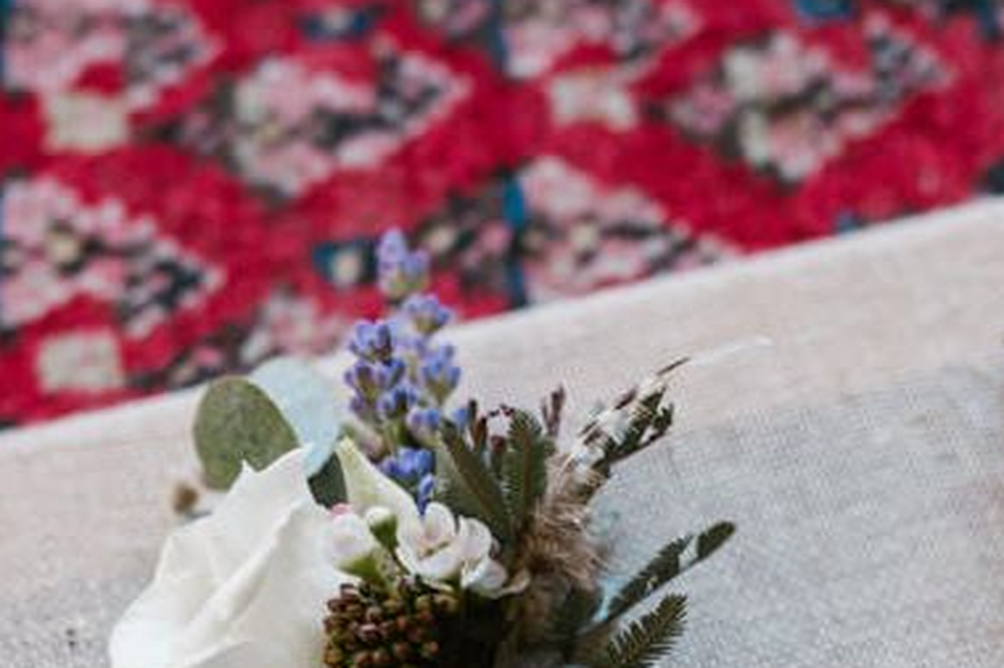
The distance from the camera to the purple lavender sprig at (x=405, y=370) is 43.9 cm.
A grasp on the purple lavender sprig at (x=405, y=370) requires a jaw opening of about 1.6 cm.
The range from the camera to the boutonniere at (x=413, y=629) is 40.2 cm.
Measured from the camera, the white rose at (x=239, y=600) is 39.7 cm away.
